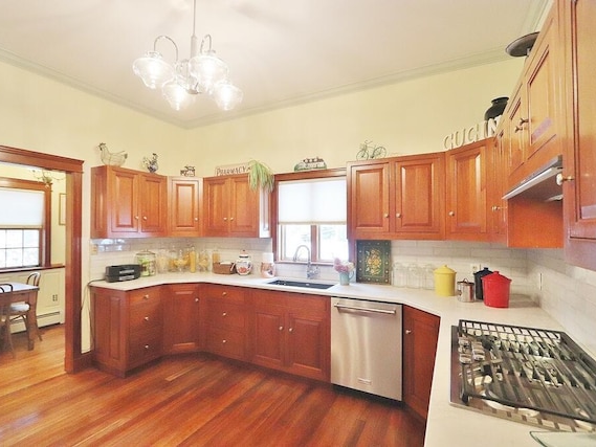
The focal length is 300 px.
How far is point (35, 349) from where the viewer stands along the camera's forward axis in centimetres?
368

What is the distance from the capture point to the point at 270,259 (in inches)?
143

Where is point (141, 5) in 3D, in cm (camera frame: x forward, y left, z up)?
(205, 109, 152)

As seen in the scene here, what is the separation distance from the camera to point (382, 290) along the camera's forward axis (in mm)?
2833

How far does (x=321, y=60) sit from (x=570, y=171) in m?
2.46

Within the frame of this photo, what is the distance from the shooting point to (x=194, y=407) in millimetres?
2467

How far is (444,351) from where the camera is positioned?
57.4 inches

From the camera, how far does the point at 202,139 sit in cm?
432

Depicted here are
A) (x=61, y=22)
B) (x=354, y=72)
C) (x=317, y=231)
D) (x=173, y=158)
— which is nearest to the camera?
(x=61, y=22)

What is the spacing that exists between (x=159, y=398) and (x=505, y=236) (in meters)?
2.98

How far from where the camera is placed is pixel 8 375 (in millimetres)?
2988

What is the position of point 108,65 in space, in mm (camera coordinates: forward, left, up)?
(2793, 1814, 1512)

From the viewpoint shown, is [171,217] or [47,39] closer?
[47,39]

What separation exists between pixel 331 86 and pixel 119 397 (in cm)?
369

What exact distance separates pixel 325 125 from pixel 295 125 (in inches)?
15.2

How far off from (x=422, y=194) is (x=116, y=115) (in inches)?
140

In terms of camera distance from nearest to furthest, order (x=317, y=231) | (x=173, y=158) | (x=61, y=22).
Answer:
(x=61, y=22), (x=317, y=231), (x=173, y=158)

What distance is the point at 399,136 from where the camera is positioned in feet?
10.3

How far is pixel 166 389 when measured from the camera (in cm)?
274

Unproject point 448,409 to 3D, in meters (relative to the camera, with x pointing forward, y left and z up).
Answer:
(0.99, -0.49, -0.61)

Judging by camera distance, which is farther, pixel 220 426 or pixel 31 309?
pixel 31 309

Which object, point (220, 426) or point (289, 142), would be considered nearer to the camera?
point (220, 426)

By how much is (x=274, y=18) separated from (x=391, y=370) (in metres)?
2.90
